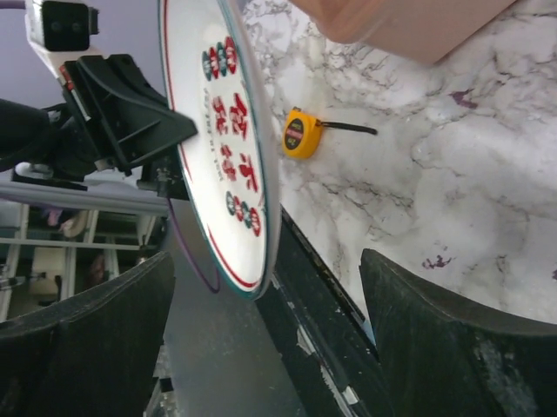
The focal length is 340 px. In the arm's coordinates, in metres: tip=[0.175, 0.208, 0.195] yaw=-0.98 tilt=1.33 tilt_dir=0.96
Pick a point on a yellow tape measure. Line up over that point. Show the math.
Yellow tape measure: at (300, 134)
Where the gripper would land: (268, 255)
Error right in the picture ≈ -0.172 m, after correcting for the viewing angle (in raw pixels, the point is right of the landing spot)
Error up in the picture ≈ 0.178 m
Picture right, in the arm's axes = (cos(yaw), sin(yaw)) = (cos(-0.98), sin(-0.98)) = (0.557, -0.830)
Picture up, in the arm's axes = (-sin(yaw), cos(yaw)) = (0.830, 0.557)
Move = error right * picture right + error up * picture up = -0.172 * (0.557, -0.830) + 0.178 * (0.830, 0.557) = (0.052, 0.242) m
New position = tip + move = (0.175, 0.208) + (0.052, 0.242) = (0.227, 0.450) m
Distance to move = sqrt(0.052^2 + 0.242^2) = 0.248 m
Lined up already (within 0.02 m)? 0.248 >= 0.02, so no
